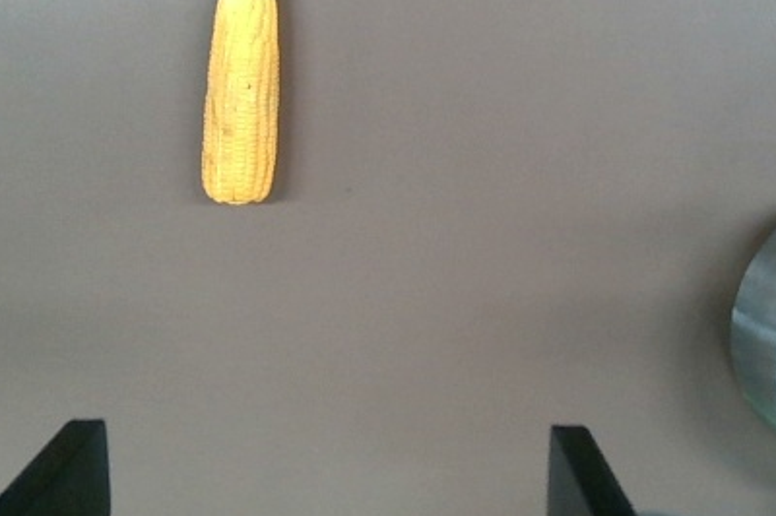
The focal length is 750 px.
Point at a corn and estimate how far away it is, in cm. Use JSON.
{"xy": [245, 64], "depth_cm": 50.5}
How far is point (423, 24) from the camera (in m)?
0.547
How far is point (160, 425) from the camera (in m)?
0.598
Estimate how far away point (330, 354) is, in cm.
58.7
